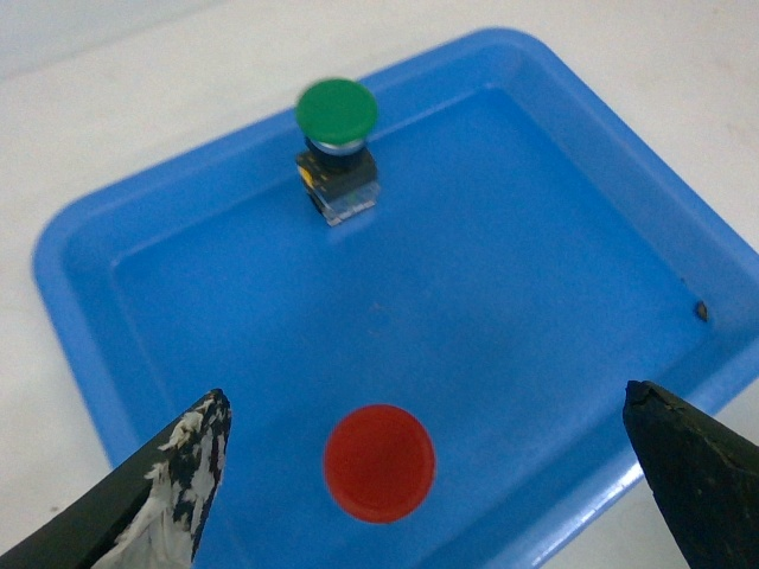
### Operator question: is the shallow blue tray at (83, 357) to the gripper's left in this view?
Yep

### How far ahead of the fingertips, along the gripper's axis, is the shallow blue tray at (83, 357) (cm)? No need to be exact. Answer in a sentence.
Only counting the approach direction, the shallow blue tray at (83, 357) is forward of the fingertip plane by 9 cm.

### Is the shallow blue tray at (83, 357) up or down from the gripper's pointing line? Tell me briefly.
It's down.

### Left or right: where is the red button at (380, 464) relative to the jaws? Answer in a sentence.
To grasp the red button at (380, 464), the jaws have to slide left.

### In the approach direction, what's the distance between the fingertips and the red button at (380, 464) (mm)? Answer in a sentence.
In the pointing direction, the distance still to close between the jaws and the red button at (380, 464) is 36 mm.

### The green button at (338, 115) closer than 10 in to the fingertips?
Yep

